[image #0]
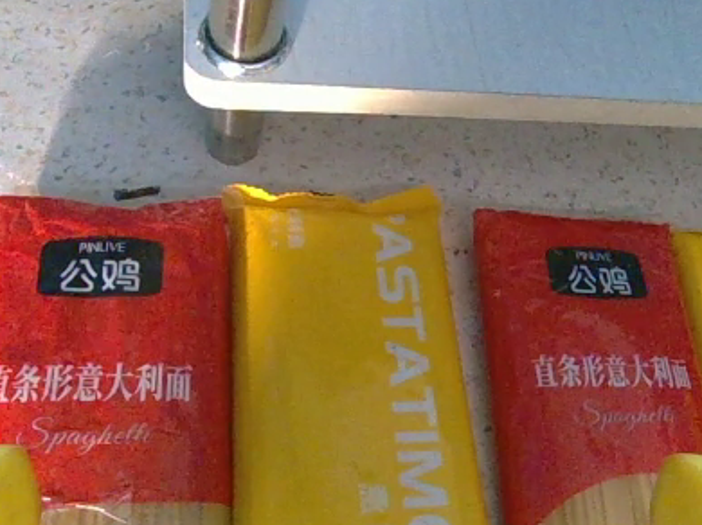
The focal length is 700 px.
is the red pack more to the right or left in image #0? Left.
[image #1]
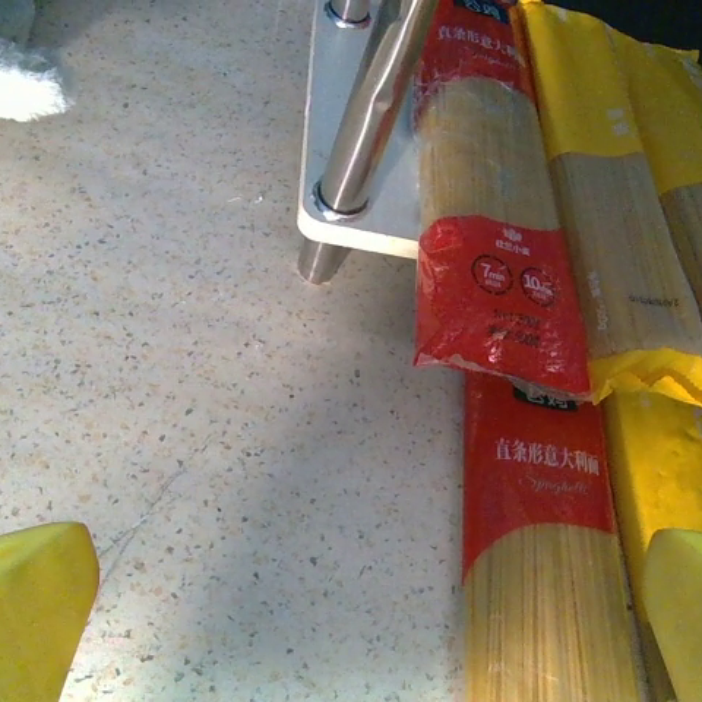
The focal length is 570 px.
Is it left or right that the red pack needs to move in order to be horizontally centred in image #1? Left.
